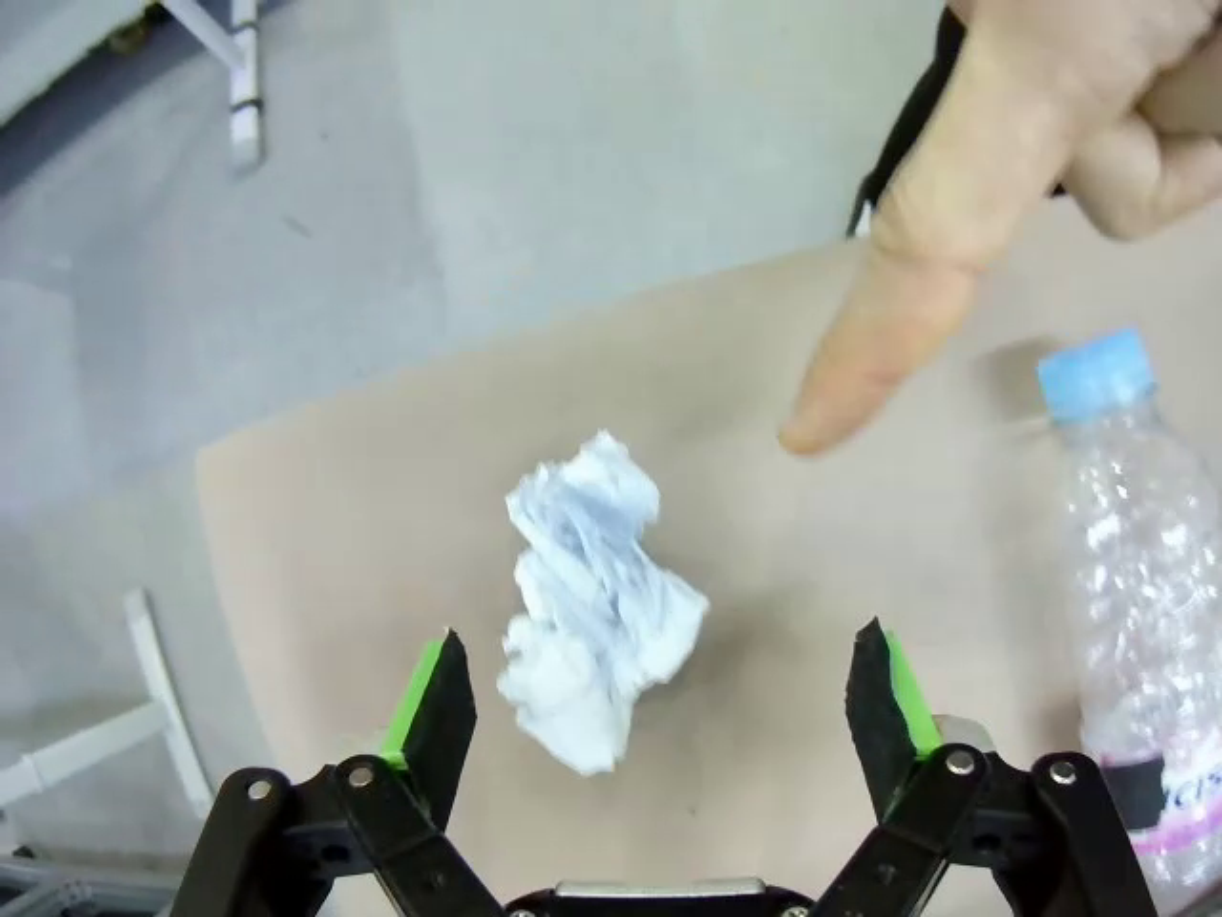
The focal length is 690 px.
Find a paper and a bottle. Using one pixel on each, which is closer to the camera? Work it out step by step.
Paper: at (608, 629), depth: about 16.8 cm
Bottle: at (1142, 495), depth: about 13.8 cm
Compare the depths: 13.8 < 16.8
Closer to the camera: bottle
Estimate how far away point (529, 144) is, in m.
1.075
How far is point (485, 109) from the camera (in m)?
1.084
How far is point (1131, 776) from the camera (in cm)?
13.6
